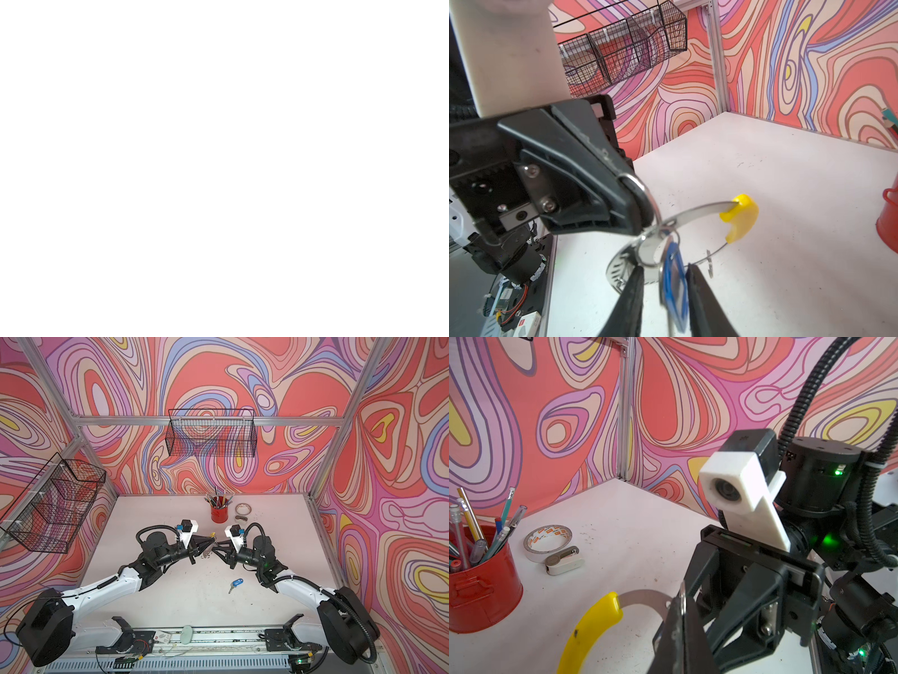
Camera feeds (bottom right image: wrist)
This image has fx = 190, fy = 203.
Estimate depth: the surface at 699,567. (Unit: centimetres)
The surface at 699,567 sits about 14.6 centimetres away.
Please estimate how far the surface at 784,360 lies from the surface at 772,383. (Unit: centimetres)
~5.1 centimetres
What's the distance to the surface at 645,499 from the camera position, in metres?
Its depth is about 0.696 metres.
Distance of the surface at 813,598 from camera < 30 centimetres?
Yes.
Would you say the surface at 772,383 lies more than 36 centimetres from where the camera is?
Yes.
